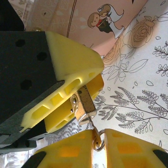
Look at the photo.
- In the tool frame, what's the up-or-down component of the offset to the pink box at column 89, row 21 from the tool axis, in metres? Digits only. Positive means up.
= +0.071
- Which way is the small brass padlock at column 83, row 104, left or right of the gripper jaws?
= left
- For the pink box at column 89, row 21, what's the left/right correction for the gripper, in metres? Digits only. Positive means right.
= -0.008
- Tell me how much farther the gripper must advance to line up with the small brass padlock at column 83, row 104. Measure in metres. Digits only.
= 0.006
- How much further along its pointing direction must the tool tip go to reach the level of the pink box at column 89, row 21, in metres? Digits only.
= 0.068
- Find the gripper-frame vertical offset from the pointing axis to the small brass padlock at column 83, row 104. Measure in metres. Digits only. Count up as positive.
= +0.022
